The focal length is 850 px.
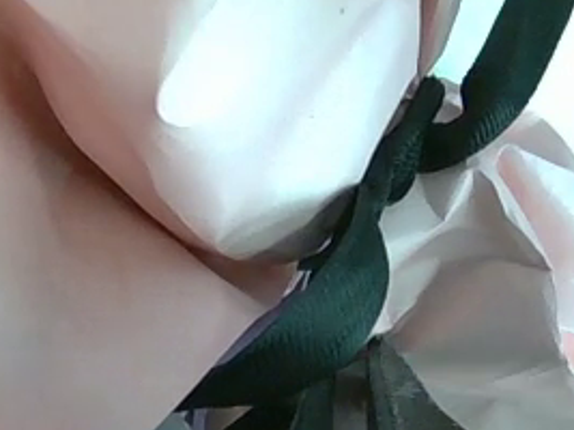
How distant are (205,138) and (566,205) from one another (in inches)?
3.71

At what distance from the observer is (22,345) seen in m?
0.10

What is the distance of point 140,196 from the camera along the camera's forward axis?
4.13 inches

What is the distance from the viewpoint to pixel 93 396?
3.96 inches

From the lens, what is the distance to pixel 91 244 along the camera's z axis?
104 mm

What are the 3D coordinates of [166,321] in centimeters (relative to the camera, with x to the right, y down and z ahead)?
(-1.5, 1.4, 10.5)

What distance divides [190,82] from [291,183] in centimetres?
2.4

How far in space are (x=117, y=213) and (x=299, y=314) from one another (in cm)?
2.6

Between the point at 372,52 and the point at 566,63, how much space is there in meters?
0.10

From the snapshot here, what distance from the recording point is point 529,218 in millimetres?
162

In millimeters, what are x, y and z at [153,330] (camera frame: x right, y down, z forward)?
(-17, 14, 104)

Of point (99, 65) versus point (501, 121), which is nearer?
point (99, 65)

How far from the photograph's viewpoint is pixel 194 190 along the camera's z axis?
0.10 m

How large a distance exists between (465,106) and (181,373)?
7.6 centimetres

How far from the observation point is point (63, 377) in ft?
0.33

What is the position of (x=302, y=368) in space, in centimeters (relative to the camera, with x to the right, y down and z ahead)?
(0.2, 2.1, 11.3)

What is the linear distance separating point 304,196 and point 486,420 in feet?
0.22

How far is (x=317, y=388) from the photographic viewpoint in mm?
119

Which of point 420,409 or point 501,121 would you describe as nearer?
point 420,409

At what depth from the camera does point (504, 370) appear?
152 millimetres

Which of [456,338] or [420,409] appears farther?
[456,338]
